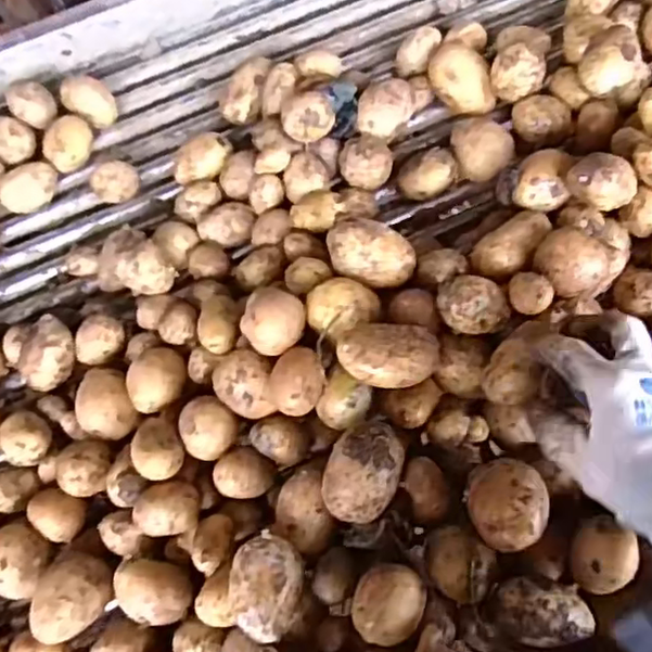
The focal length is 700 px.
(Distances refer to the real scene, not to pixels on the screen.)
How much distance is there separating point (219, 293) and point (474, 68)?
30.3 cm

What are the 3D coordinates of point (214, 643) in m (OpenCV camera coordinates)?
(-0.078, 0.223, 0.482)

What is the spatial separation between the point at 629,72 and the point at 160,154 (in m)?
0.435

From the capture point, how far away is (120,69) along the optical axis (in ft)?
2.526

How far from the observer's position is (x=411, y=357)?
478mm

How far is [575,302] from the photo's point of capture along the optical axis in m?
0.508

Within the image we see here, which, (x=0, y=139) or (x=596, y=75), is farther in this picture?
(x=0, y=139)

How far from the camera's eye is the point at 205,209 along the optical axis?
63.8 cm

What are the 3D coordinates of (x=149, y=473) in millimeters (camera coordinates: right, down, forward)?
(-126, 107, 511)

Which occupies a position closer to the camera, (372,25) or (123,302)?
(123,302)

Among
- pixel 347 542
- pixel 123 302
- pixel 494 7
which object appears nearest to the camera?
pixel 347 542

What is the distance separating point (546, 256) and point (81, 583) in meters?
0.406

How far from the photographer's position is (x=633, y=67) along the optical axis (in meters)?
0.578

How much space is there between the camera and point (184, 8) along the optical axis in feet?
2.407

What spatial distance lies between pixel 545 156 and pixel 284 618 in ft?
1.297

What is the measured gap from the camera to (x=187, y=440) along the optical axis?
1.705 ft

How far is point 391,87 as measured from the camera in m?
0.638

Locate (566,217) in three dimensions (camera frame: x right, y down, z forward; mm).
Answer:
(190, -85, 540)

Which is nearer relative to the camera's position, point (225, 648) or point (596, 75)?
point (225, 648)

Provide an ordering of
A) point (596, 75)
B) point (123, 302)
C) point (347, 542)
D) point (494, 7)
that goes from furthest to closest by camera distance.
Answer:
point (494, 7) → point (123, 302) → point (596, 75) → point (347, 542)

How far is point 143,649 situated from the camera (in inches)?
19.31

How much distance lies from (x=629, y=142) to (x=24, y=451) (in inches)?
20.96

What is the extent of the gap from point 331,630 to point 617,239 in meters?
0.370
